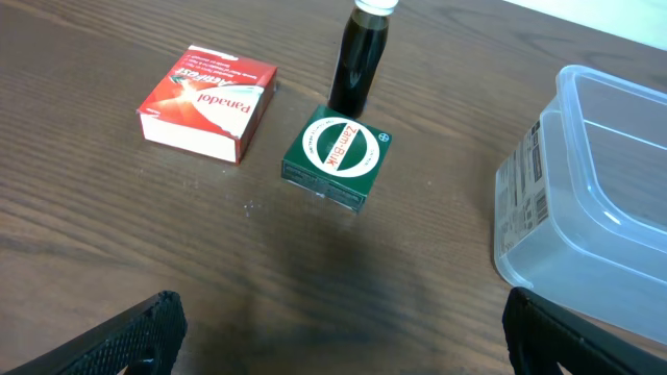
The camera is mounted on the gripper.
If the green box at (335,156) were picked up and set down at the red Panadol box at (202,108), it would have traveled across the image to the left.
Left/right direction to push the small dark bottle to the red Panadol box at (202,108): left.
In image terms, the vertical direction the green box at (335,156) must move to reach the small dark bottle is up.
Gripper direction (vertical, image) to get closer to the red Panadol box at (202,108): up.
